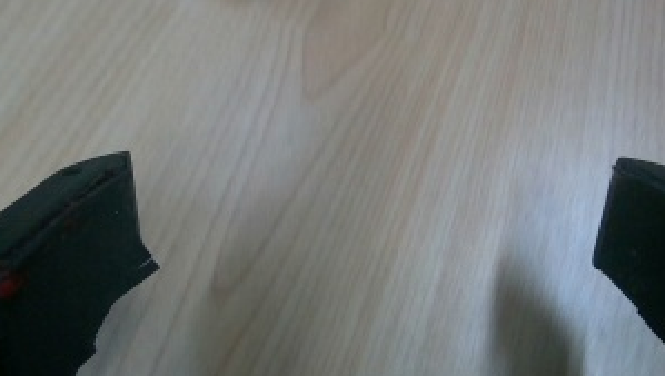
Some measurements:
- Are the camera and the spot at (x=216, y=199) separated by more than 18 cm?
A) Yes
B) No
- B)
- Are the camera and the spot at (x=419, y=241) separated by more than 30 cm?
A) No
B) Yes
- A)
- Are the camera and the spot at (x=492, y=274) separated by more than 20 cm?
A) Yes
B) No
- B)
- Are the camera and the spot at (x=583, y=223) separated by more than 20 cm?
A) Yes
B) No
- B)
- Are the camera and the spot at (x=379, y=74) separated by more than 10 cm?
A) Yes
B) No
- A)
